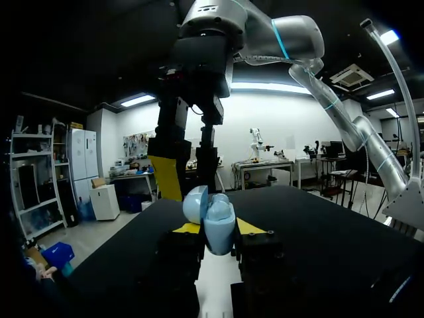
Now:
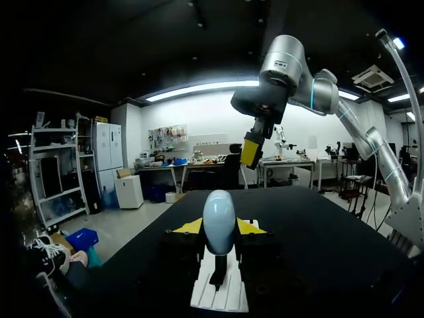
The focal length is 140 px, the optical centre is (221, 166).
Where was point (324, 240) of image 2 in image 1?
[329, 243]
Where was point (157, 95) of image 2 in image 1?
[132, 100]
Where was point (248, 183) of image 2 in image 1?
[225, 188]
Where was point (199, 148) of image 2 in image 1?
hidden
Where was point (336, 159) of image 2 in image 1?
[316, 158]
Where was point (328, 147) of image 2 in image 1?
[307, 147]
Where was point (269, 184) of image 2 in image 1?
[247, 187]
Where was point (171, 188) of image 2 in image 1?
[146, 197]
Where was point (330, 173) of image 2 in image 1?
[309, 173]
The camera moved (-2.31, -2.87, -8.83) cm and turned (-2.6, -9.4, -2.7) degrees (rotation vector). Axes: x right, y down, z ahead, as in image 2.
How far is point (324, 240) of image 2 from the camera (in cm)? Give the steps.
Same point in image 1: (329, 243)
Lens distortion: too large to triangulate
Depth ≈ 24.6 cm
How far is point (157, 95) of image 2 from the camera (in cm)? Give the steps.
Same point in image 1: (132, 100)
Lens distortion: too large to triangulate
Depth ≈ 278.5 cm
